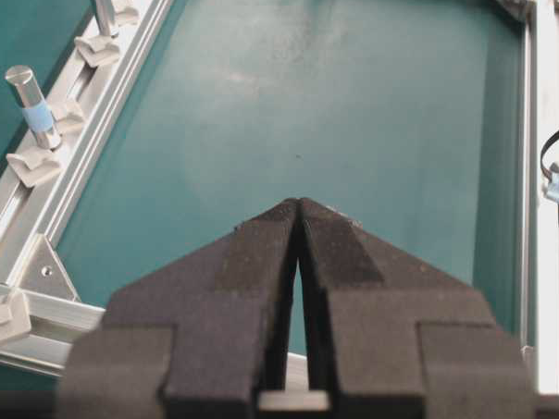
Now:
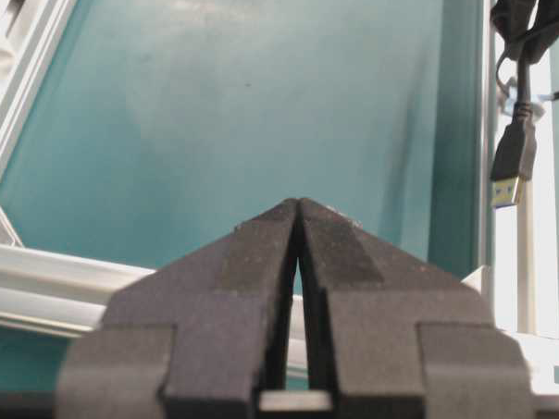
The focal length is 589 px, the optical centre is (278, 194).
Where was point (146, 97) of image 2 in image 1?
[201, 163]
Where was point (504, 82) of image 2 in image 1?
[547, 167]
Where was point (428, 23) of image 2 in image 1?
[471, 103]
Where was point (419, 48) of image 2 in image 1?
[462, 126]
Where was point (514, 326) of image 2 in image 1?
hidden
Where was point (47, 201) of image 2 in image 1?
[104, 257]
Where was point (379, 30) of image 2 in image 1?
[423, 108]
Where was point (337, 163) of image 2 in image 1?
[381, 233]
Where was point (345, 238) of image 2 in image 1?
on the gripper
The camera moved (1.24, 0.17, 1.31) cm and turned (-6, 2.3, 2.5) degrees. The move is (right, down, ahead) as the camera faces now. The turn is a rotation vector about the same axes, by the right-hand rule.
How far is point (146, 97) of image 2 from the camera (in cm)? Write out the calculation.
In image 1: (201, 163)
Lens distortion: small
With the camera's turn undone = (201, 163) rotated by (6, -2.3, -2.5) degrees = (173, 104)
Shift in x = 173 - 146 = 27 px
Pixels from centre = 173 - 278 = -105 px
Depth = (focal length * move right - pixels from centre * move ahead) / shift = (589 * 1.24 - (-105) * 1.31) / 27 = (730.36 - (-137.55)) / 27 = 867.91 / 27 = 32.1 cm
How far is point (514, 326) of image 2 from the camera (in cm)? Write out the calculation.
In image 1: hidden, so can't triangulate
Depth ≈ 25.1 cm
